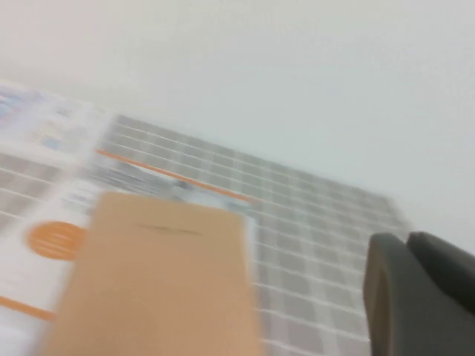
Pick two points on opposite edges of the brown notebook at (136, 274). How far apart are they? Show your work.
Real span: about 13.9 cm
Endpoints: (70, 274), (253, 274)
Apparent span = 253 - 70 = 183 px
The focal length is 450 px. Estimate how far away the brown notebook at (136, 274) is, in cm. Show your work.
Distance from the camera = focal length * real span / apparent span = 450 * 13.9 / 183 = 34.2 cm
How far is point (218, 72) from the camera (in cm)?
67.1
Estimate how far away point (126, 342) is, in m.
0.280
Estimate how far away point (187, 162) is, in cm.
65.9
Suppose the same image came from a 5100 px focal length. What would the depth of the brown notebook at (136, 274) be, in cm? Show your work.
Distance from the camera = focal length * real span / apparent span = 5100 * 13.9 / 183 = 387.4 cm
